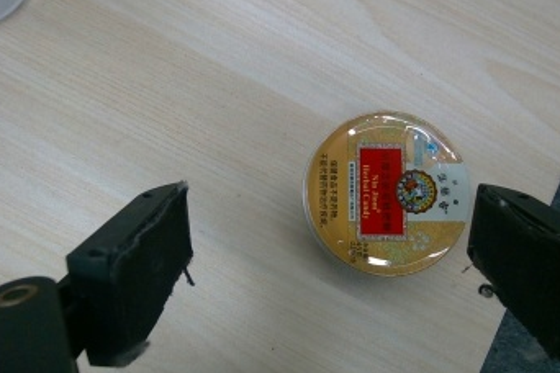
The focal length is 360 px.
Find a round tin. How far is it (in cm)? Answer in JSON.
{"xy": [387, 192], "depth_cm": 14.6}
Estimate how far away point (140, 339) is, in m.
0.070
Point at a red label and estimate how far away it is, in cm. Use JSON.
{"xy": [382, 213], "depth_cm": 14.4}
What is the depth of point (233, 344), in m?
0.161
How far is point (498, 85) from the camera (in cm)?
17.8
